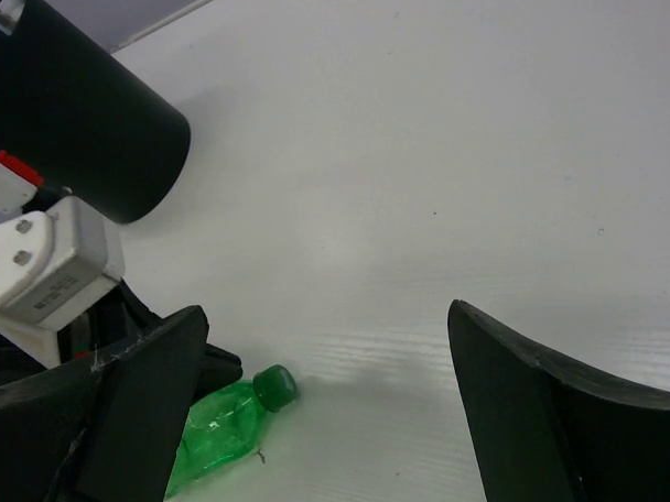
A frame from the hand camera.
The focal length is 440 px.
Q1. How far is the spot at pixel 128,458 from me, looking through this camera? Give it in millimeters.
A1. 96

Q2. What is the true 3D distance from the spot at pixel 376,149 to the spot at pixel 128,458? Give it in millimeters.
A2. 336

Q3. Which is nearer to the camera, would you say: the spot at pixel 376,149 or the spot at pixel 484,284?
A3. spot at pixel 484,284

